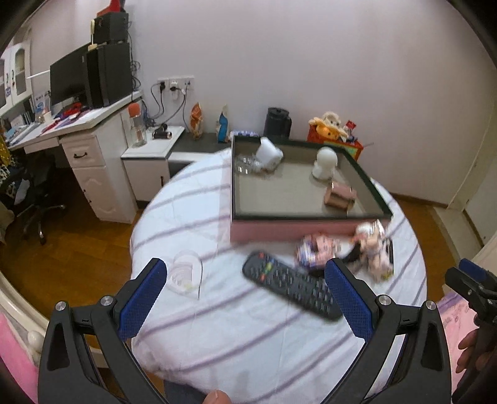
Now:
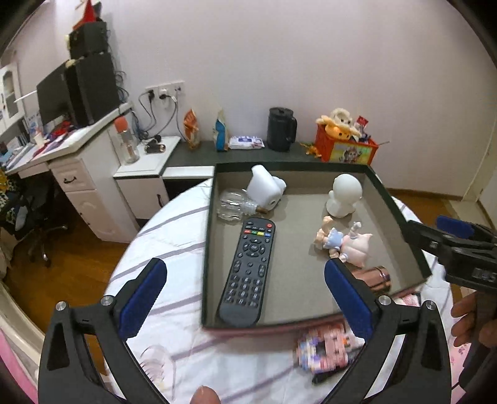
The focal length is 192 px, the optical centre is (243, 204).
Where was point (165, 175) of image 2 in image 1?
[170, 158]
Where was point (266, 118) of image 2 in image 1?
[264, 116]
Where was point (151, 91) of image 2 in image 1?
[162, 82]
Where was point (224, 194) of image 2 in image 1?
[238, 157]
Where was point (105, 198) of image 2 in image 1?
[112, 176]
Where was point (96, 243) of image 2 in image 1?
[93, 222]
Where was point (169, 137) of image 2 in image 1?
[174, 127]
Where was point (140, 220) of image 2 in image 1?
[140, 202]
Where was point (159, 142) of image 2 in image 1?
[166, 130]
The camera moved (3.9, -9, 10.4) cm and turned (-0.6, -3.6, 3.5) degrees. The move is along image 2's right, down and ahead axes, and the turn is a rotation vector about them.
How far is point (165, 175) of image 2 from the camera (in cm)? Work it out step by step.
Match in image 1: (170, 158)
Lens distortion: too large to triangulate
Estimated depth ≈ 87.9 cm
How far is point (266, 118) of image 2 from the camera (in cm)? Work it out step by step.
Match in image 1: (264, 116)
Lens distortion: too large to triangulate
Estimated depth ≈ 102.6 cm
